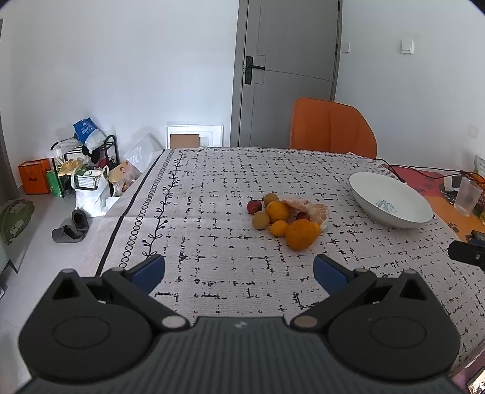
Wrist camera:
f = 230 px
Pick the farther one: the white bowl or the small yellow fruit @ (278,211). The white bowl.
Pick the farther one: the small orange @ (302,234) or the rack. The rack.
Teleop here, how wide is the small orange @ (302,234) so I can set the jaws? 40 millimeters.
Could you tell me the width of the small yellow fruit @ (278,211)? 35 millimeters.
